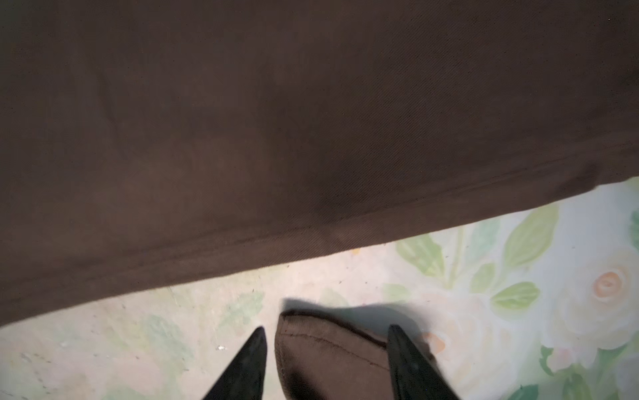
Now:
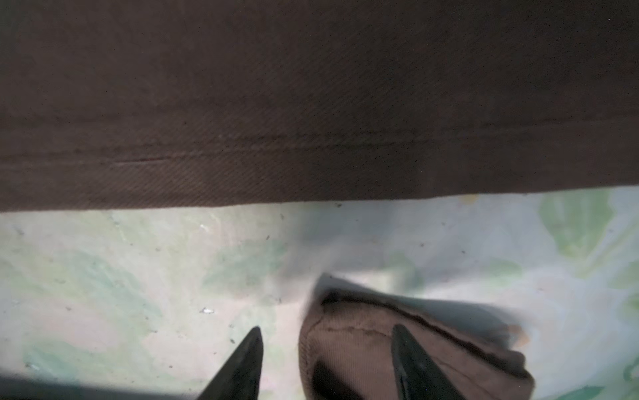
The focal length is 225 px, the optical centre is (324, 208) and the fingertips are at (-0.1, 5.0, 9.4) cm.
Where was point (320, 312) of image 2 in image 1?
[285, 324]
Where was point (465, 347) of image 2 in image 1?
[381, 346]
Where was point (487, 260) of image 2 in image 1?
[383, 286]
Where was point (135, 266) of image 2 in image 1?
[180, 320]
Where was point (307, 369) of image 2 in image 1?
[282, 369]
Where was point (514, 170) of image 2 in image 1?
[370, 233]
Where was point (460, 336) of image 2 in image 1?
[376, 337]
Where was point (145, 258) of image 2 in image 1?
[186, 313]
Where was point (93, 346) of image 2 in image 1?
[146, 389]
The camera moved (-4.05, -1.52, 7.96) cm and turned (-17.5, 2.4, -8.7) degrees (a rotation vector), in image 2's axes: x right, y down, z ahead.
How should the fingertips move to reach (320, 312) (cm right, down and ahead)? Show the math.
Same point in image 1: (285, 324)
Lens distortion: small, but non-square pixels can throw off triangulation
Depth ≈ 10.5 cm
Right of the camera ≈ -0.2 cm
Down from the camera ≈ 4.5 cm
Offset = (right, down, depth) − fingertips = (-0.2, 4.5, 10.5) − (-0.1, 5.0, 9.4) = (-0.1, -0.5, 1.1) cm
Between the fingers? maybe
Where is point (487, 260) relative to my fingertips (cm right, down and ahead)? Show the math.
Same point in image 1: (383, 286)
Lens distortion: small
With the camera's turn undone = (383, 286) rotated by (17.5, -2.4, 8.7) degrees = (363, 221)
Parallax in x = 363 − 487 = -124 px
Pixels from centre = 363 − 324 = 39 px
Depth = (focal length × move right − pixels from centre × move ahead) ÷ parallax = (225 × (-4.05) − 39 × 7.96) ÷ (-124) = (-911.25 − 310.44) ÷ (-124) = -1221.69 ÷ (-124) = 9.9 cm
Right of the camera ≈ 7.1 cm
Down from the camera ≈ 2.1 cm
Offset = (right, down, depth) − fingertips = (7.1, 2.1, 9.9) − (-0.1, 5.0, 9.4) = (7.2, -2.9, 0.5) cm
Between the fingers? no
